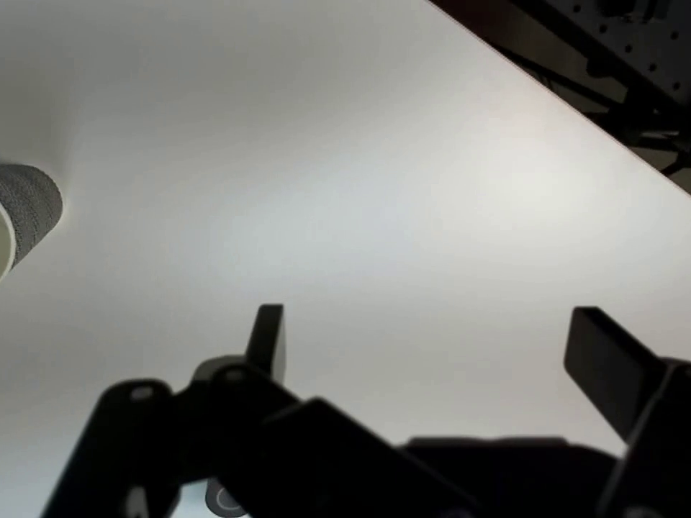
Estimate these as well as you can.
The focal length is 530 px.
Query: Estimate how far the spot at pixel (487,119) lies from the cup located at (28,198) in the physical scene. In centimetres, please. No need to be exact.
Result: 39
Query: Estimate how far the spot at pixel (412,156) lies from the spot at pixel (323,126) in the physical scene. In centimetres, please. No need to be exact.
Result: 9
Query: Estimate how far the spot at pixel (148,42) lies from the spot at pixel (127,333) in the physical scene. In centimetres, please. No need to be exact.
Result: 26
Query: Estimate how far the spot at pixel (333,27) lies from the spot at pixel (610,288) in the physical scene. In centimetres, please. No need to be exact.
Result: 39
